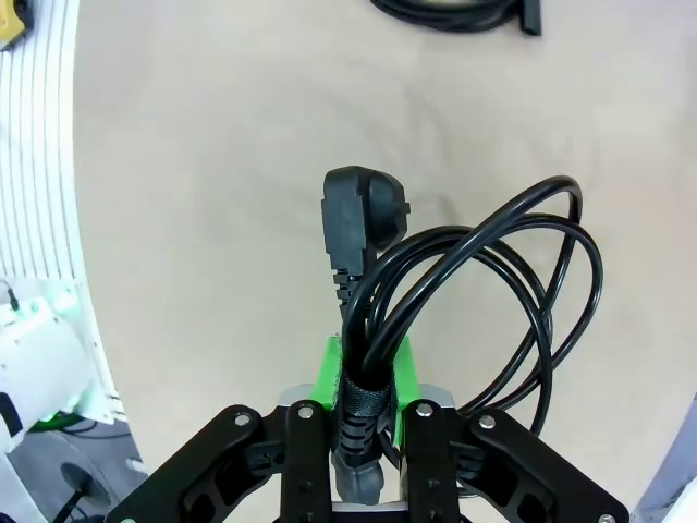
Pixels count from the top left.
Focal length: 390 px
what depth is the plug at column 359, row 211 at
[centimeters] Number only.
14
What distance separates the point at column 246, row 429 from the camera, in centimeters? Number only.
10
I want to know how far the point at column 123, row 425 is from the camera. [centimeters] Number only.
150
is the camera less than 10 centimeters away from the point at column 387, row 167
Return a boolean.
false
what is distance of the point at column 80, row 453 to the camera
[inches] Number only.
64
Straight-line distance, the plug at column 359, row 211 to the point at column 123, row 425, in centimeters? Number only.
187
